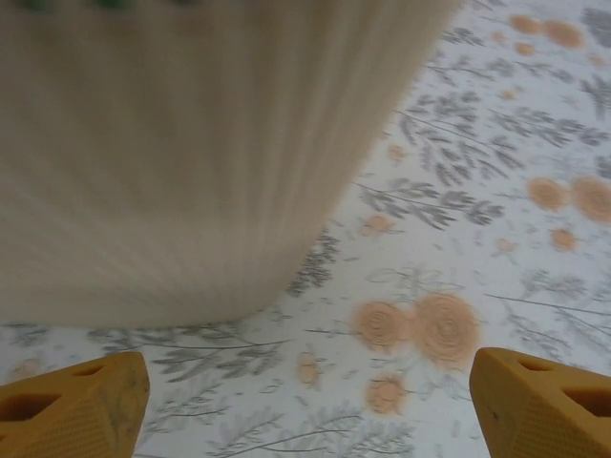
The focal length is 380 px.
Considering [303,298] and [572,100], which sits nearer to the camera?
[303,298]

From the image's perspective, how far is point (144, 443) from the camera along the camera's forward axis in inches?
7.28

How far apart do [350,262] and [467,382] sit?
0.317ft

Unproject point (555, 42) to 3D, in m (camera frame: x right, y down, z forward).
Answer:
(0.249, -0.183, 0.365)

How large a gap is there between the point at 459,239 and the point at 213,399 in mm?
186

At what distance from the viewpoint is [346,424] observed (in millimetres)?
200

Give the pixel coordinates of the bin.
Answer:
(172, 163)

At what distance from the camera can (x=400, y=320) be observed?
0.228 m

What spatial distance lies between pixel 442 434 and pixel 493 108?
0.257m

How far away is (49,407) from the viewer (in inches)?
2.59

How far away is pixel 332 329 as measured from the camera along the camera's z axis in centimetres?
22.0

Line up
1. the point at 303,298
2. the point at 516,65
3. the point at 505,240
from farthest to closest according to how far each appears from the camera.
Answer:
the point at 516,65 > the point at 505,240 > the point at 303,298

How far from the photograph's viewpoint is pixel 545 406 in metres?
0.066

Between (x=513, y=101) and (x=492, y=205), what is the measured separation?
0.375ft

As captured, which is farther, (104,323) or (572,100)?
(572,100)

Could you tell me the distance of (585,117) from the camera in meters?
0.325

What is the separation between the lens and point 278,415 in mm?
198

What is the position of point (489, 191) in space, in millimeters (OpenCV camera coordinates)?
(140, -28, 278)
